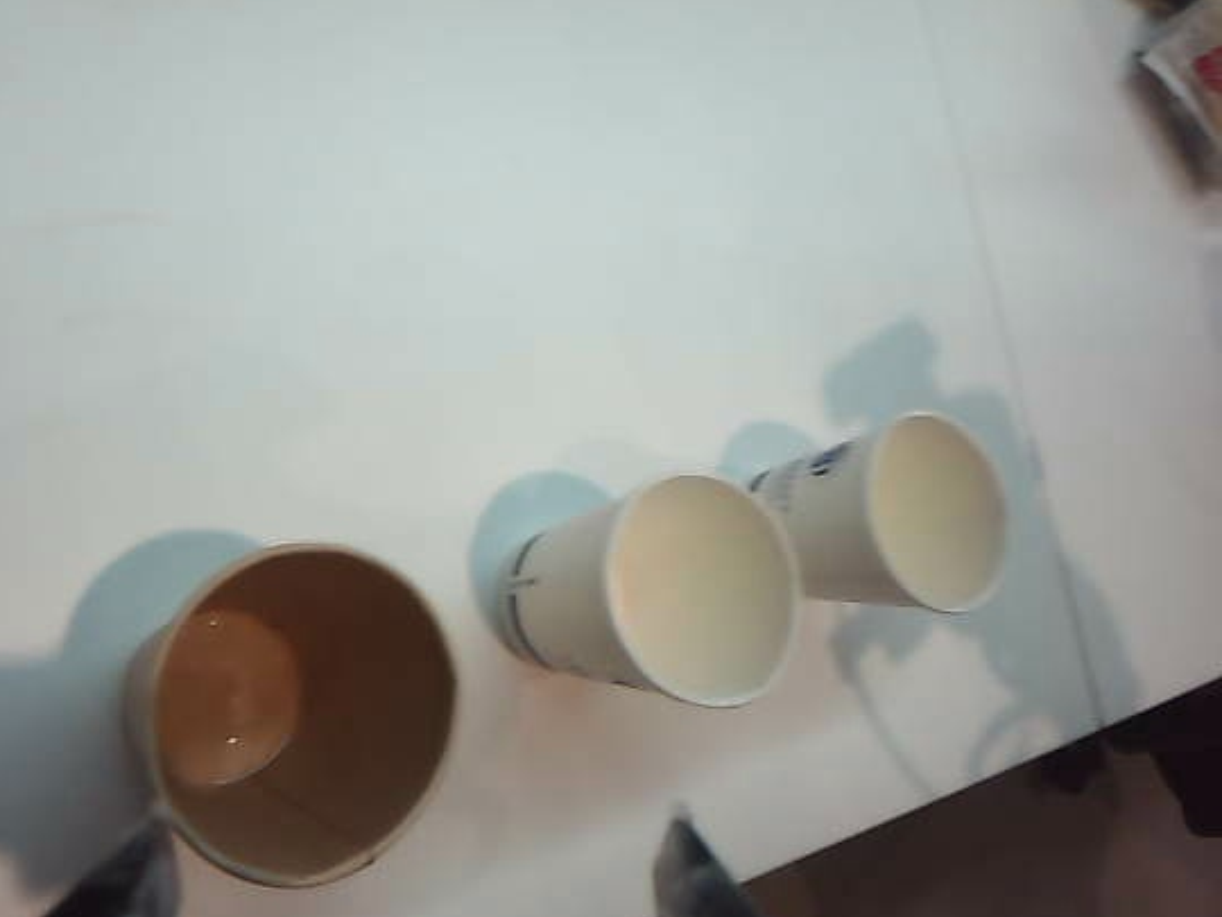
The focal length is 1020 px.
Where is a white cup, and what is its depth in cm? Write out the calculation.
Position in the image: (666, 592)
Edge pixels: (524, 547), (794, 612)
Size in pixels = √((794 − 524)² + (612 − 547)²) = 278 px
Real size ≈ 9.3 cm
Depth = focal length × real size / size in pixels = 1020 × 9.3 / 278 = 34.1 cm
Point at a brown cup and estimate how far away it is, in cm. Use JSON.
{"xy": [340, 682], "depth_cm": 30.7}
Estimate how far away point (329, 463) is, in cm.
34.7
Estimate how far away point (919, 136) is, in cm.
55.2
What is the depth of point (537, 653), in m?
0.355
